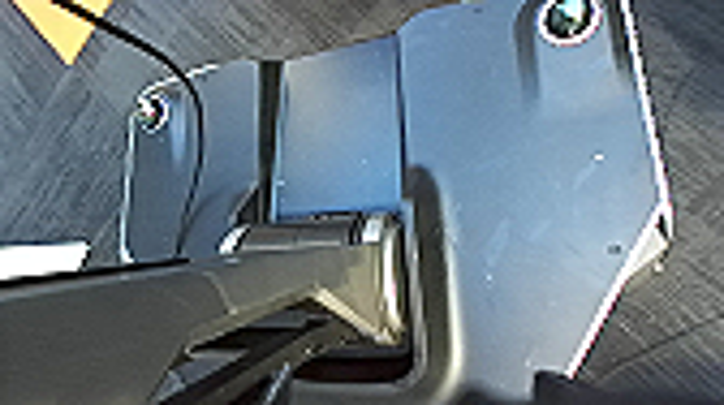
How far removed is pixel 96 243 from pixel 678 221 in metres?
1.23

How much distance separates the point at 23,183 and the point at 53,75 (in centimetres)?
32.6

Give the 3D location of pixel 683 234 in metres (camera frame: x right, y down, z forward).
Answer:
(0.497, 0.043, 0.560)

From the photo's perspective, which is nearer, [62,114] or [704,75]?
[704,75]

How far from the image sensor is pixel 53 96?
107.5cm

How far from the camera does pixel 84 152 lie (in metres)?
1.01

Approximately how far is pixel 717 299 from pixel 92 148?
135.6cm

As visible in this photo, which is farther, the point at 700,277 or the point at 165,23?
the point at 165,23

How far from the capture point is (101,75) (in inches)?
39.77

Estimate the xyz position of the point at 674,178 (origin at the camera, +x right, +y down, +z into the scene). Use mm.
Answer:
(489, -41, 565)

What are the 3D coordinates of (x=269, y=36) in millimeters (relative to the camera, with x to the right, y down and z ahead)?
(-186, -384, 850)

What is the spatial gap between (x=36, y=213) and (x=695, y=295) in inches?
59.53

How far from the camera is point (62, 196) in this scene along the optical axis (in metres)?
1.03

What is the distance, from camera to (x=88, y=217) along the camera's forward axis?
994 mm

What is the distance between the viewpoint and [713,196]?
0.55m

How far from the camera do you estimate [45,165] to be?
1.07 meters

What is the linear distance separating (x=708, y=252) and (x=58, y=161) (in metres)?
1.45

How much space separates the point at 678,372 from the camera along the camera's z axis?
1.923 feet

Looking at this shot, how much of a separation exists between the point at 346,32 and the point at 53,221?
94.8 centimetres

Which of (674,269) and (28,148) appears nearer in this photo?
(674,269)

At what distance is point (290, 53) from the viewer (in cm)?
82.5
